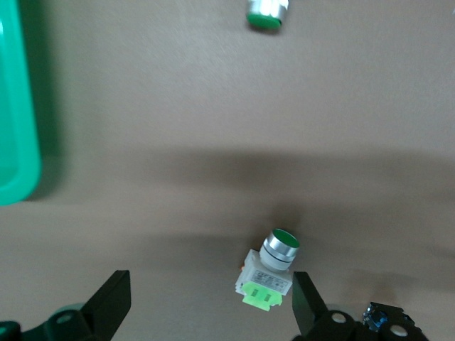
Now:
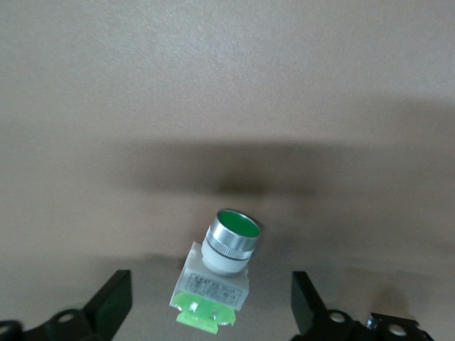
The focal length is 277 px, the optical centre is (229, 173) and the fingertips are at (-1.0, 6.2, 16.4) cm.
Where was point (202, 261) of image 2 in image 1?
[261, 262]
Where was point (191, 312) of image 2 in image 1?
[252, 296]
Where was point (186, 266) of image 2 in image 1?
[251, 265]
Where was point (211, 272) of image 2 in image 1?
[267, 269]
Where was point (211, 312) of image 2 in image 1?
[266, 296]
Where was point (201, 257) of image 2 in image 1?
[260, 259]
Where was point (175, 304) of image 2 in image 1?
[242, 291]
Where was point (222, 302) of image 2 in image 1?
[274, 290]
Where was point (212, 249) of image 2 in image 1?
[269, 254]
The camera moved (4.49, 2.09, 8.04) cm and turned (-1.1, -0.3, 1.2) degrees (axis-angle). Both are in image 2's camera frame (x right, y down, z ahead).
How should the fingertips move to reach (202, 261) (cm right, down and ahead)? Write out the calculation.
Match in image 1: (261, 262)
Lens distortion: small
Without the rotation = (261, 262) rotated by (1.1, 0.3, -1.2) degrees = (264, 256)
Shift in x = 264 - 202 = 62 px
Pixels from centre = 264 - 229 = 35 px
Depth = (focal length × move right - pixels from centre × move ahead) / shift = (277 × 4.49 - 35 × 8.04) / 62 = (1243.73 - 281.4) / 62 = 962.33 / 62 = 15.5 cm
Right of the camera = (x - centre x) × depth / focal length = (202 - 229) × 15.5 / 277 = -1.5 cm
Down from the camera = (y - centre y) × depth / focal length = (261 - 173) × 15.5 / 277 = 4.9 cm
Offset = (right, down, depth) - fingertips = (-1.5, 4.9, 15.5) - (-1.0, 6.2, 16.4) = (-0.5, -1.3, -0.9) cm
Between the fingers? maybe
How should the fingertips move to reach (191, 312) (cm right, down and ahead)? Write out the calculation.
Match in image 1: (252, 296)
Lens distortion: small
Without the rotation = (252, 296) rotated by (1.1, 0.3, -1.2) degrees = (256, 289)
Shift in x = 256 - 191 = 65 px
Pixels from centre = 256 - 229 = 27 px
Depth = (focal length × move right - pixels from centre × move ahead) / shift = (277 × 4.49 - 27 × 8.04) / 65 = (1243.73 - 217.08) / 65 = 1026.65 / 65 = 15.8 cm
Right of the camera = (x - centre x) × depth / focal length = (191 - 229) × 15.8 / 277 = -2.2 cm
Down from the camera = (y - centre y) × depth / focal length = (312 - 173) × 15.8 / 277 = 7.9 cm
Offset = (right, down, depth) - fingertips = (-2.2, 7.9, 15.8) - (-1.0, 6.2, 16.4) = (-1.2, 1.7, -0.6) cm
Between the fingers? maybe
